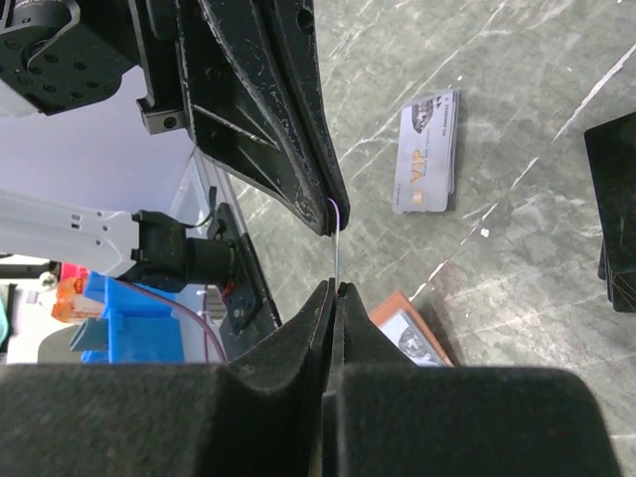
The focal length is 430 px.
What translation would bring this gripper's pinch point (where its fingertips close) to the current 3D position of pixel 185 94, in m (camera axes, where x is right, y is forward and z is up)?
(-0.064, 0.043, 0.081)

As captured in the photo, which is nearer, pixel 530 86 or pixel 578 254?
pixel 578 254

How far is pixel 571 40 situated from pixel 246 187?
1.476 feet

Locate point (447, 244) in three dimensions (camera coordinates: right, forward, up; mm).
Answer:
(100, 325, -5)

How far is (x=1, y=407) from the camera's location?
33mm

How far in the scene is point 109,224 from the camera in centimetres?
49.4

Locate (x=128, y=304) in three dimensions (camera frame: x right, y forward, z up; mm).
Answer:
(-307, 729, -108)

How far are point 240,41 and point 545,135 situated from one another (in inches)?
8.24

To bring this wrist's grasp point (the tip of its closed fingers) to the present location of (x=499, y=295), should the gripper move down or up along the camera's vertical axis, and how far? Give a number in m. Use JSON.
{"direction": "down", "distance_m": 0.021}

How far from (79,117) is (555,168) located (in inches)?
27.49

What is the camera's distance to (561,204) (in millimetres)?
256

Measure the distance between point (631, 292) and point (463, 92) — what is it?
0.191 meters

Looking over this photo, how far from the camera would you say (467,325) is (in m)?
0.302

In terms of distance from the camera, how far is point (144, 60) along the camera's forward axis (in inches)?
7.41

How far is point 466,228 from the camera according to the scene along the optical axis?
31.3 cm

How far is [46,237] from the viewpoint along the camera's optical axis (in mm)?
448

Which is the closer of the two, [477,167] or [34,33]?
[34,33]

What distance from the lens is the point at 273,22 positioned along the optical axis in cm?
16.3

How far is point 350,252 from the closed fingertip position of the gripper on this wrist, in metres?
0.272

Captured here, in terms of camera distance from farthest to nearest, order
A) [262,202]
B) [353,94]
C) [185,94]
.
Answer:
[262,202] → [353,94] → [185,94]

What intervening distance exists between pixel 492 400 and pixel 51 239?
505 mm

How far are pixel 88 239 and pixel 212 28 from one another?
0.386 meters

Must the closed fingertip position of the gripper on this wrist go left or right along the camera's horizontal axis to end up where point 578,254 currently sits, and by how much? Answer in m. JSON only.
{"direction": "right", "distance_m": 0.149}

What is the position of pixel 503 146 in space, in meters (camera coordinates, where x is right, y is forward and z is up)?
(0.132, 0.295, 0.065)

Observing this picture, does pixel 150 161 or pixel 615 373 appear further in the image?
pixel 150 161

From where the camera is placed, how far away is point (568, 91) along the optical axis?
0.853 ft

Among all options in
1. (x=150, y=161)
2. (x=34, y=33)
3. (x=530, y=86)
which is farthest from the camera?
(x=150, y=161)
